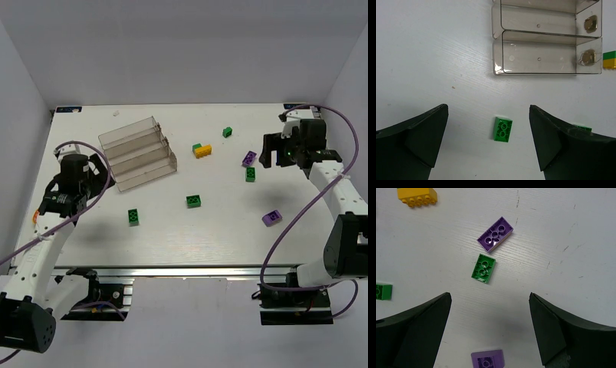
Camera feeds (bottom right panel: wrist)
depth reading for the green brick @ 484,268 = 272 mm
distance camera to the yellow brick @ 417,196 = 273 mm
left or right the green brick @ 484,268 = left
